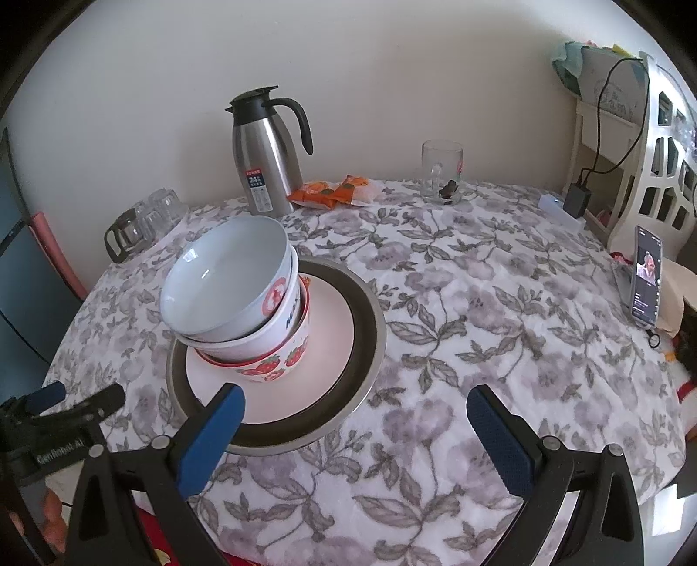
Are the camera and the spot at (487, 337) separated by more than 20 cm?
Yes.
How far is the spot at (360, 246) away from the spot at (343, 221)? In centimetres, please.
8.7 cm.
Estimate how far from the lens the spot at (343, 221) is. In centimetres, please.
47.4 cm.
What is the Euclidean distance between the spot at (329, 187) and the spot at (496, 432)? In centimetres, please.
52.6 cm.
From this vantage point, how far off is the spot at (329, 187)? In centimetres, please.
50.7 cm.
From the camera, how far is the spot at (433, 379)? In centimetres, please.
26.2 cm.
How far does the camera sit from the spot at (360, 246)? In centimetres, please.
41.8 cm.
